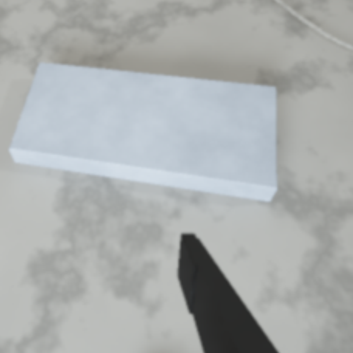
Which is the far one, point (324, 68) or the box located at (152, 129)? Point (324, 68).
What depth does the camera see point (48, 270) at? ~35.1 cm.
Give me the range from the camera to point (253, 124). ~39.1 cm.
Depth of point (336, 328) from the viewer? ~35.3 cm.
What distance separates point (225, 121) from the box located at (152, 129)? ~6.1 cm.
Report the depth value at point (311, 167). ~40.6 cm.
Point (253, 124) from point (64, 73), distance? ~17.3 cm.
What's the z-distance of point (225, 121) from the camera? ~39.0 cm.
